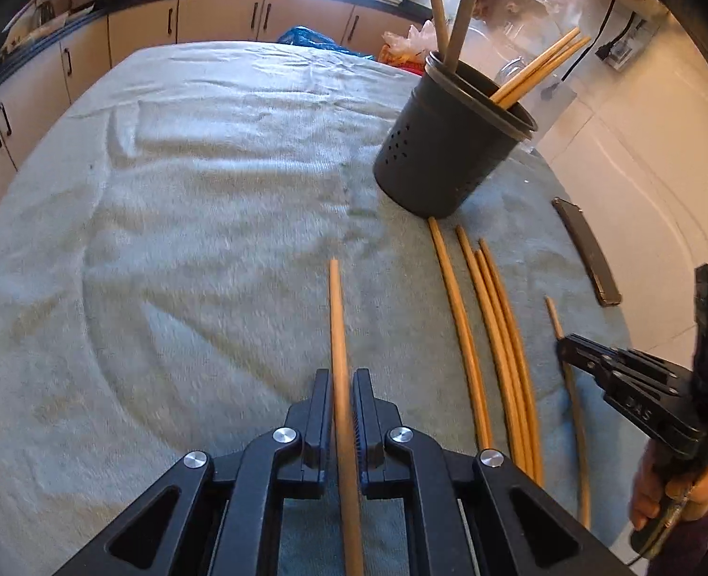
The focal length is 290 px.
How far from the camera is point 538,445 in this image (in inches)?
5.57

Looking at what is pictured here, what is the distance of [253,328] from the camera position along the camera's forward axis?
0.130m

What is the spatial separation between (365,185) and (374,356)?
123 mm

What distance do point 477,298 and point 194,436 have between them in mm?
185

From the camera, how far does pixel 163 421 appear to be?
0.095m

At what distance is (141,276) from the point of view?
120 millimetres

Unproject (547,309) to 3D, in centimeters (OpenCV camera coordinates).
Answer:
(16.9, 1.6, 21.2)

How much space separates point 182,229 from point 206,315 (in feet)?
0.182

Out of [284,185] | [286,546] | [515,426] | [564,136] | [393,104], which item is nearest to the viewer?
[286,546]

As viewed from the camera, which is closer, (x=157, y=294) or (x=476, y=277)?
(x=157, y=294)

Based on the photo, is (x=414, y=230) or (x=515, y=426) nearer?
(x=515, y=426)

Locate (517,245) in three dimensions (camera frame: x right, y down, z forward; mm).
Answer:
(151, -41, 237)

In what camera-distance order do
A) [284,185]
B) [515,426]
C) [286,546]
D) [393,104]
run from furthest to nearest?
[393,104]
[284,185]
[515,426]
[286,546]

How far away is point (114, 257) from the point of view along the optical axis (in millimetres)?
118

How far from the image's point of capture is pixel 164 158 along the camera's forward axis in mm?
159

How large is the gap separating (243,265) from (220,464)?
103 millimetres

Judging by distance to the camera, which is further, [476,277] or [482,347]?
[476,277]

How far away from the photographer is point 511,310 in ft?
0.614

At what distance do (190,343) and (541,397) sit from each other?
0.223 meters

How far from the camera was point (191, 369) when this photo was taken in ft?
0.364

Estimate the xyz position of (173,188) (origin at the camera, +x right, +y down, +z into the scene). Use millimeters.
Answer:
(-112, -64, 150)

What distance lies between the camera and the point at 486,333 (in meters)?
0.175

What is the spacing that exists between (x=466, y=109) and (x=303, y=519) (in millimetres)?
216
